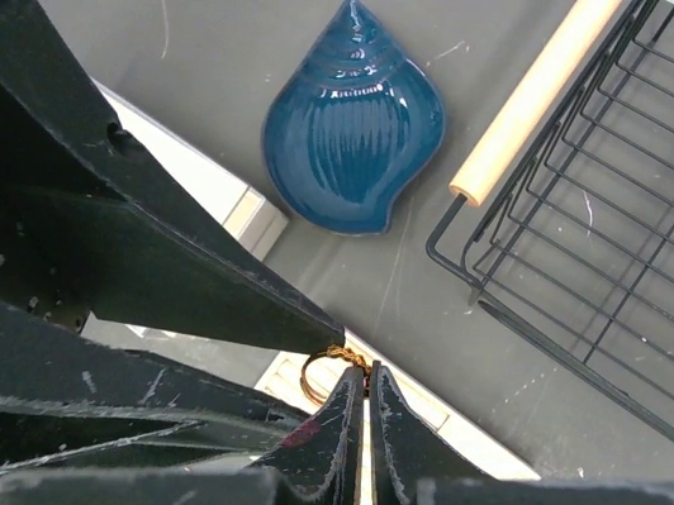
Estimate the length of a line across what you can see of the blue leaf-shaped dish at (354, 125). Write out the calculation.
Actual span ≈ 16.6 cm
Opposite edges: (297, 212), (407, 57)
Span in pixels = √((407 - 297)² + (212 - 57)²) = 190 px
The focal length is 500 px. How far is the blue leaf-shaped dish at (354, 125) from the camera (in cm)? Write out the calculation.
Depth = focal length · actual span / span in pixels = 500 · 16.6 / 190 = 43.7 cm
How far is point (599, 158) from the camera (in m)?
0.425
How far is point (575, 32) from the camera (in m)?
0.237
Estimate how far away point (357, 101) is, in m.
0.448
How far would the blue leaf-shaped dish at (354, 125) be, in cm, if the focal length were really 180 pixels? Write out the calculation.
Depth = focal length · actual span / span in pixels = 180 · 16.6 / 190 = 15.7 cm
